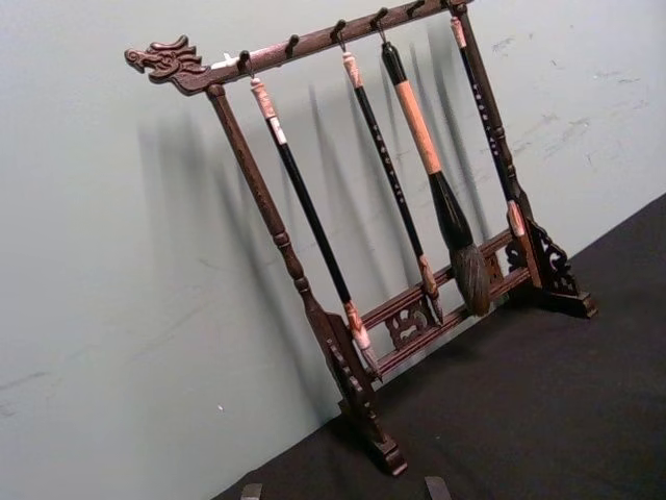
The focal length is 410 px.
distance from camera to the surface at x=284, y=45: 28 cm
depth to the surface at x=444, y=75: 40 cm
the surface at x=206, y=280 z distance from camera: 37 cm
